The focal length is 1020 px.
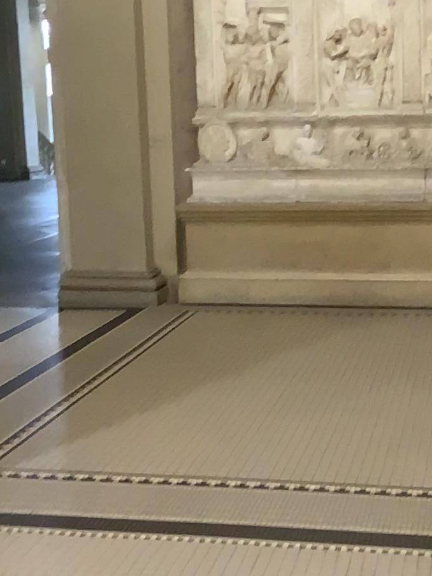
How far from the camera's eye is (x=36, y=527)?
12.3ft

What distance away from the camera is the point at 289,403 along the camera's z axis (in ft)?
16.2

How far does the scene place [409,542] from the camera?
348 centimetres

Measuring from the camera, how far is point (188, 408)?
16.2 feet

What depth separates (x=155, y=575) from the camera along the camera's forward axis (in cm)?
334

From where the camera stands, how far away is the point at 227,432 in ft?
15.1

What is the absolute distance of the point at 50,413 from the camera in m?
4.94

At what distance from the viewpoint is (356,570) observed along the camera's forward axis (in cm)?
329
